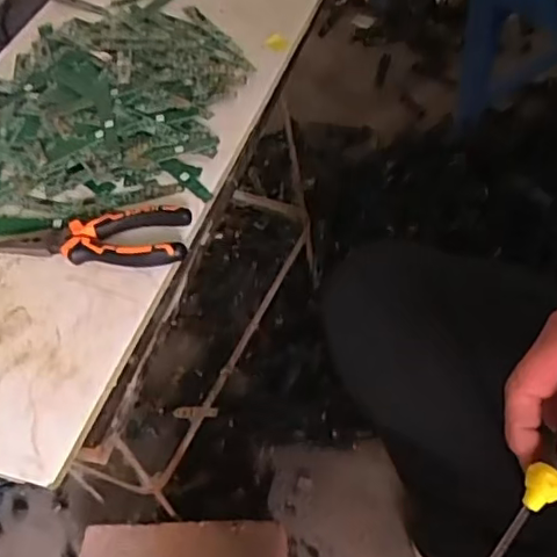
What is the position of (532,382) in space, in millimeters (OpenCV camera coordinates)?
(126, 52, 320)

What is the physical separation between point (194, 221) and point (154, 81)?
15.9 centimetres

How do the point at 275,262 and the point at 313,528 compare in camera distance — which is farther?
the point at 275,262

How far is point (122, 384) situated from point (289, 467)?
438 mm

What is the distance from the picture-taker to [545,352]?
31.7 cm

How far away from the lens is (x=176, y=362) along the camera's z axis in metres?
0.974

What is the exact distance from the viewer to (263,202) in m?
0.924

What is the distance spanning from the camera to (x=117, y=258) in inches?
20.44

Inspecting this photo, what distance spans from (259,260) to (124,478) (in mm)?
444

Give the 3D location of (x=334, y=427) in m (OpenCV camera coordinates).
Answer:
(0.076, 0.196, 0.863)

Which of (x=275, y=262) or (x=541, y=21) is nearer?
(x=541, y=21)

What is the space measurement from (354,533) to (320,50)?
35.04 inches

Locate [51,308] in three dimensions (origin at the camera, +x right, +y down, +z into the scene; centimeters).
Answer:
(-16.2, 2.3, 50.9)

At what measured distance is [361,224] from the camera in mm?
932

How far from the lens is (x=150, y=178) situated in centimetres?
57.4

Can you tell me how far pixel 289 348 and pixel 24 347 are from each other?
0.467m

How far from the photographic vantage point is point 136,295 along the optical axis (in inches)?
20.02

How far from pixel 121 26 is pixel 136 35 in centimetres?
3.4

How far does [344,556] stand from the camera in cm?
77.8

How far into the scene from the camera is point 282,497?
83.5 cm
